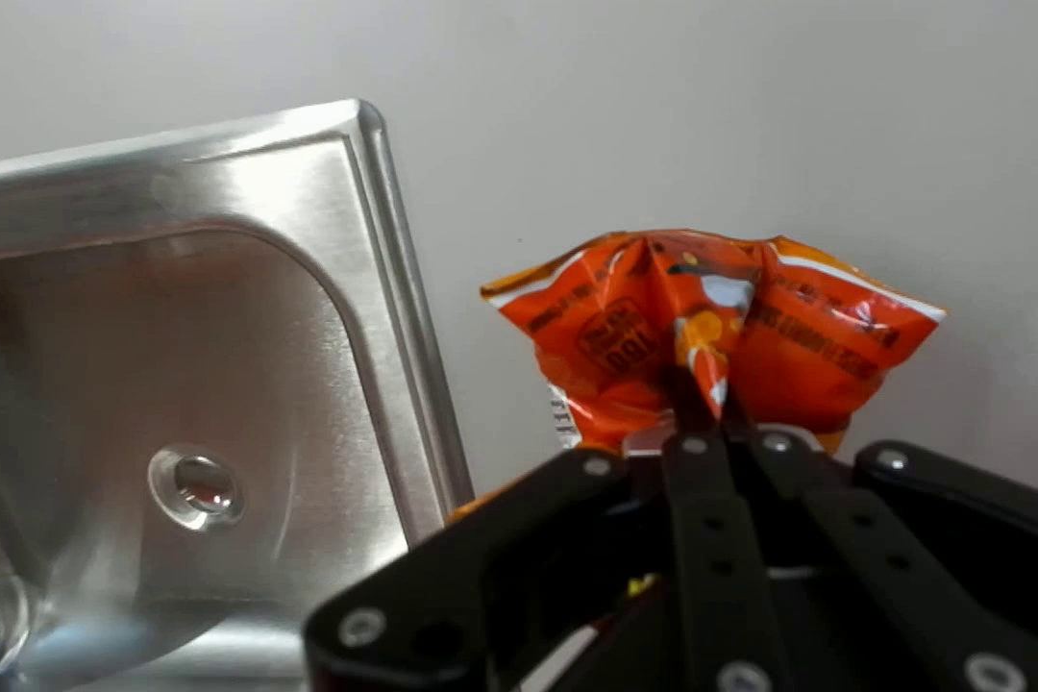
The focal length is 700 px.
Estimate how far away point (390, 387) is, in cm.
27.5
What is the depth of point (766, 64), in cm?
20.8
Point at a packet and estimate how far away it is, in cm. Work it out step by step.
Location: (786, 330)
Opposite edges: (532, 341), (923, 341)
Size in pixels = 923 − 532 = 391 px
Actual size ≈ 8.4 cm
Distance from the camera = focal length × actual size ÷ size in pixels = 700 × 8.4 ÷ 391 = 15.0 cm
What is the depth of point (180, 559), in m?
0.485
